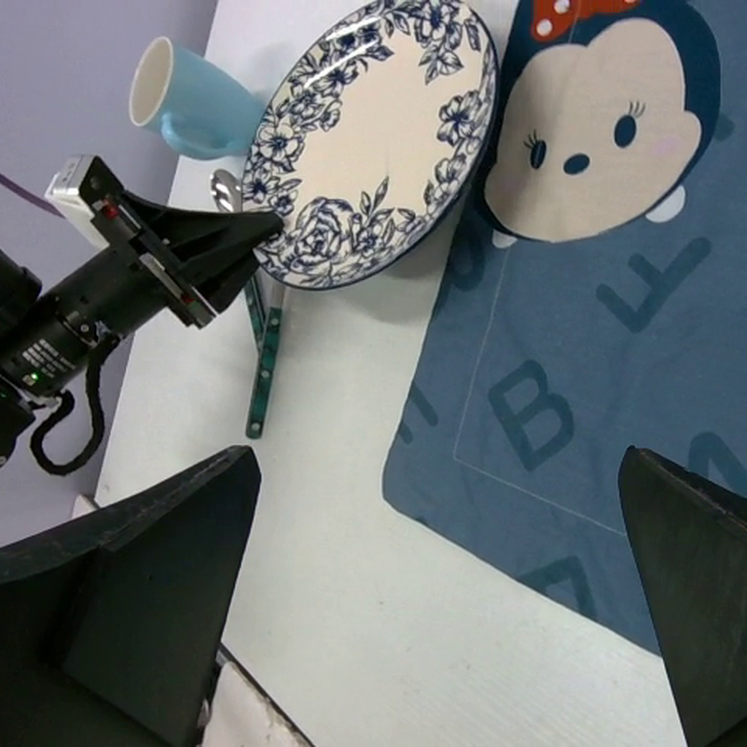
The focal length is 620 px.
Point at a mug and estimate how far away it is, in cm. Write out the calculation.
Position in the image: (182, 97)
Edge pixels: (170, 143), (217, 68)
Apparent size = √((217 − 170)² + (143 − 68)²) = 89 px
Physical size ≈ 8.1 cm
Distance = focal length × physical size ÷ apparent size = 620 × 8.1 ÷ 89 = 56.4 cm
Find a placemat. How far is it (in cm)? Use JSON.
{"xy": [691, 276], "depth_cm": 30.0}
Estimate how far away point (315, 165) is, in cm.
45.2
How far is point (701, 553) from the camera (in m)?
0.100
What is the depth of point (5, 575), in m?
0.070
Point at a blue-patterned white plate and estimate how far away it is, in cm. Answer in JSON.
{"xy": [375, 125], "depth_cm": 42.7}
